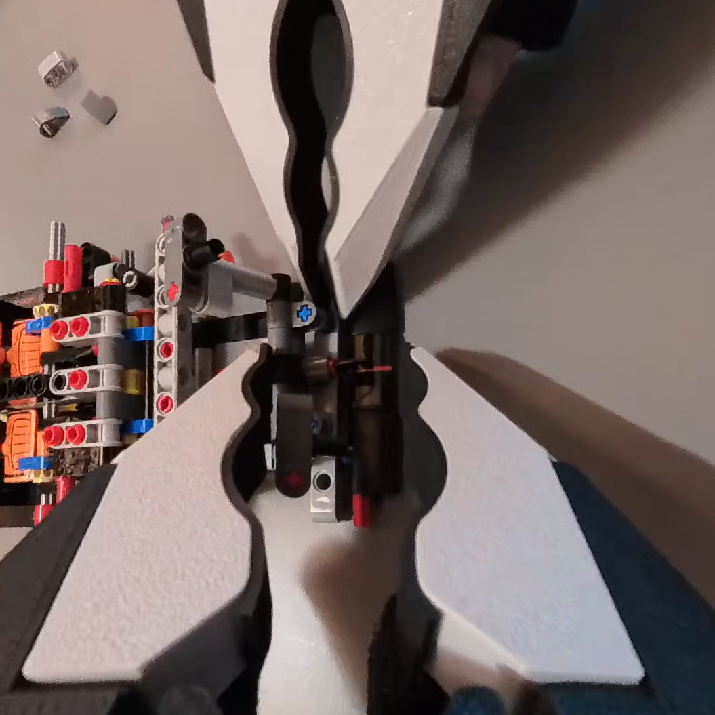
pixel (391, 709) vs the lego model near (4, 390) nearer camera:
pixel (391, 709)
sensor-to-pale table near (673, 179) distance (m):
0.16
greater camera distance (the black end bar near (370, 425), pixel (35, 342)):
pixel (35, 342)
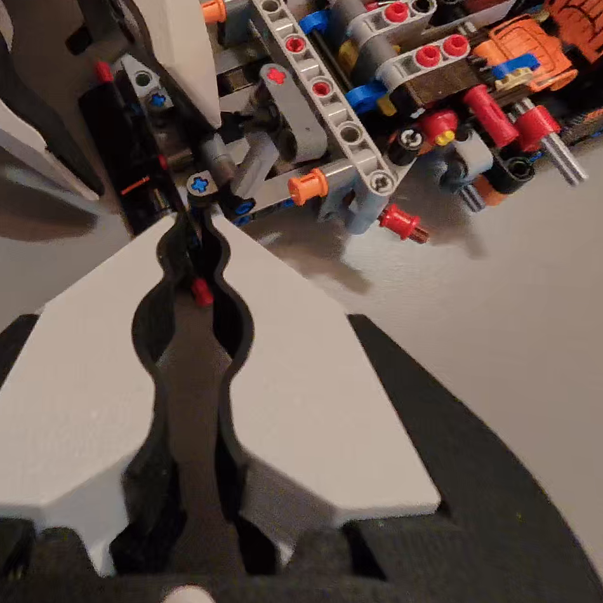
pixel (117, 298) vs pixel (532, 514) nearer camera:
pixel (532, 514)
sensor-to-pixel (266, 511) distance (m):
0.07
greater camera distance (pixel (584, 112), pixel (358, 117)):
pixel (584, 112)
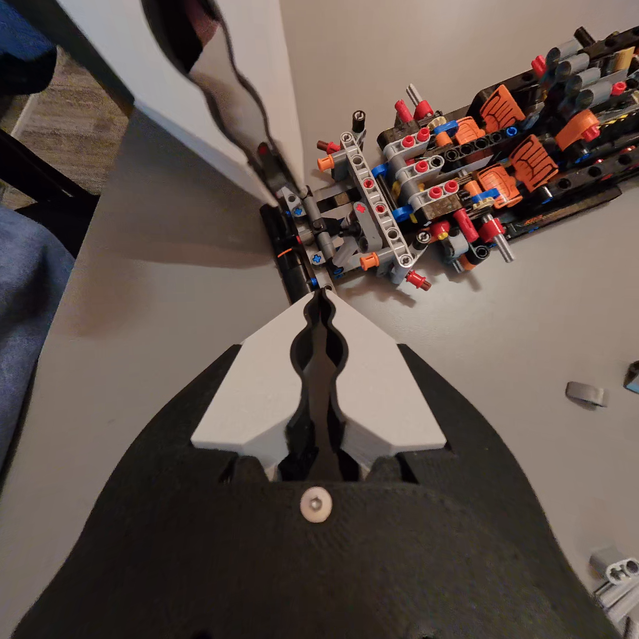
pixel (289, 315) vs pixel (614, 361) nearer camera:
pixel (289, 315)
sensor-to-pixel (318, 125) distance (m):
0.19
greater camera distance (pixel (60, 542), pixel (495, 15)):
pixel (495, 15)
